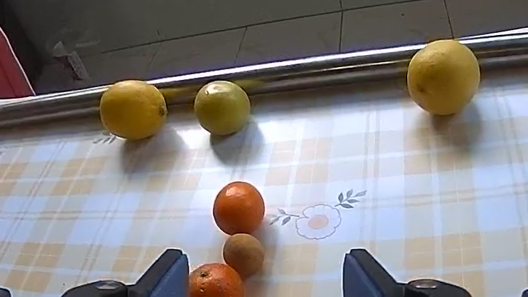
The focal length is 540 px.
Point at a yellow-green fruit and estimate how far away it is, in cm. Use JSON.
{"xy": [442, 72], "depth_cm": 36.9}
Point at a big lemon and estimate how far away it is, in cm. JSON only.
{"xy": [220, 104], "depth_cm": 44.1}
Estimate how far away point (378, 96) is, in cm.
44.1
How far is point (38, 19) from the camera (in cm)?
171.0
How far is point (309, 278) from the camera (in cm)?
32.8
